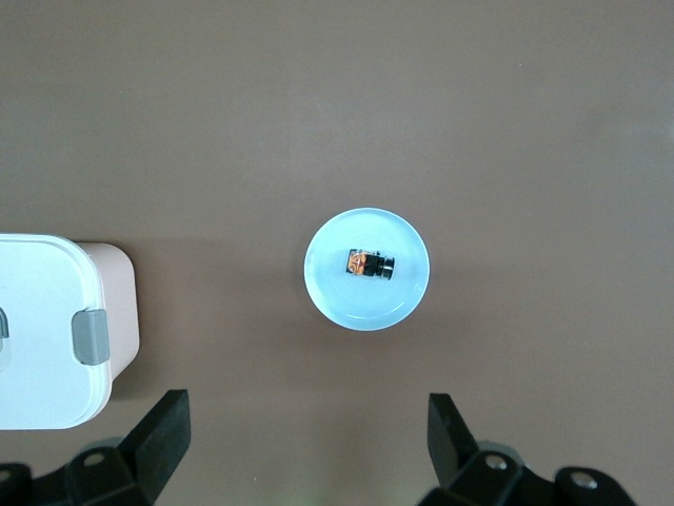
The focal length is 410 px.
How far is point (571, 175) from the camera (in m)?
0.598
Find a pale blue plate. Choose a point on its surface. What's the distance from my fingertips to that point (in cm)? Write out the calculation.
Where the fingertips would meet: pixel (312, 403), depth ~ 16.4 cm
Pale blue plate: pixel (361, 303), depth ~ 62.7 cm
Forward = object depth - fingertip depth = 62.7 - 16.4 = 46.3 cm
Right of the fingertips ~ 4.5 cm
Down from the fingertips ~ 1.5 cm
Distance = sqrt(forward**2 + right**2 + down**2) = sqrt(46.3**2 + 4.5**2 + 1.5**2) = 46.5 cm
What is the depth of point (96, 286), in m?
0.472
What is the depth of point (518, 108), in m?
0.585
